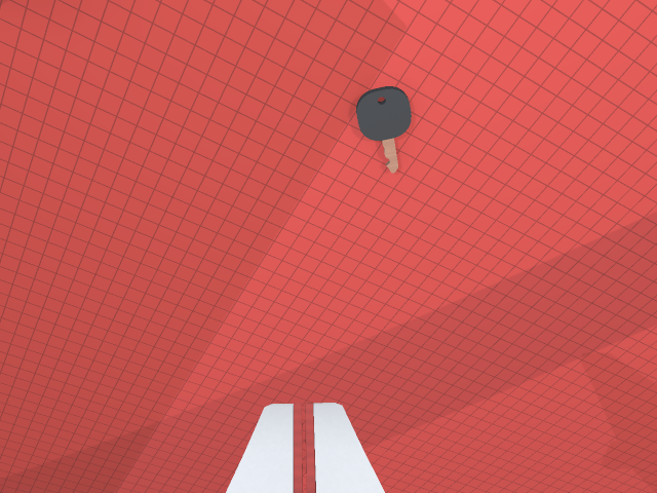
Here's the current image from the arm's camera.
If I'm looking through this camera, how far away is the key seen at (384, 118) (inches)? About 11.9 inches.
what is distance of the surface at (519, 117) to the camera
(in inches) About 12.2 inches.
What is the depth value of the surface at (69, 399) (inches)? About 16.8 inches.
depth of the surface at (168, 109)
(in inches) About 11.8 inches.
i need the depth for the surface at (380, 28)
(in inches) About 11.1 inches.
Estimate, in the real 3D scene, the distance from the surface at (643, 3) to the key seen at (384, 118). (in inches) About 5.0 inches.
Could you estimate how far the surface at (264, 195) is from the camera (inches)? About 13.1 inches.
Let me know the depth of the surface at (643, 3). (in inches) About 11.0 inches.
